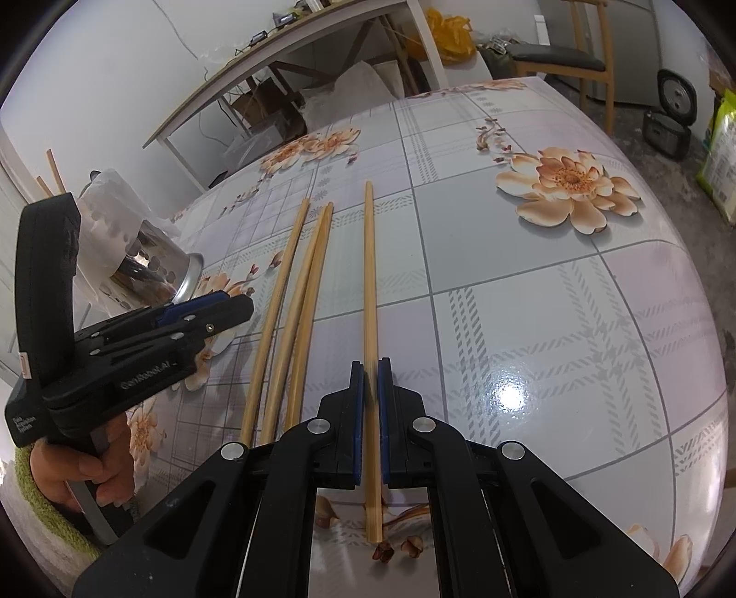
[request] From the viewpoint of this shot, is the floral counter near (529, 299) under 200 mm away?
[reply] yes
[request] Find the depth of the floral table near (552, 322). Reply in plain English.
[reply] Roughly 110 mm.
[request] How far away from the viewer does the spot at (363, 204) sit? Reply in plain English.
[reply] Maybe 211 mm.
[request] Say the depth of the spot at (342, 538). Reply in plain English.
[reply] It's 90 mm away.
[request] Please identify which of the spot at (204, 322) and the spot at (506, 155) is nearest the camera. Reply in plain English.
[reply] The nearer one is the spot at (204, 322).
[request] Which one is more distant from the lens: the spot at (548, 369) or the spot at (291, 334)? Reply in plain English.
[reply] The spot at (291, 334), I'd say.
